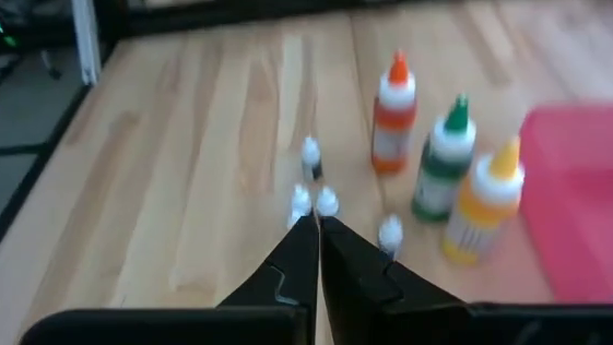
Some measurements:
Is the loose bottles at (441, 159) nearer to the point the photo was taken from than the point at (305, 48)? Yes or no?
yes

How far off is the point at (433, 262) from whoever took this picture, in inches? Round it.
11in

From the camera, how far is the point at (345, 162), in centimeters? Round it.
36cm

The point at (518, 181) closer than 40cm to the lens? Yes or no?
yes

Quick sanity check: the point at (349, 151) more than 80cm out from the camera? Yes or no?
no

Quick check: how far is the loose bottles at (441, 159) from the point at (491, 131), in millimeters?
153mm

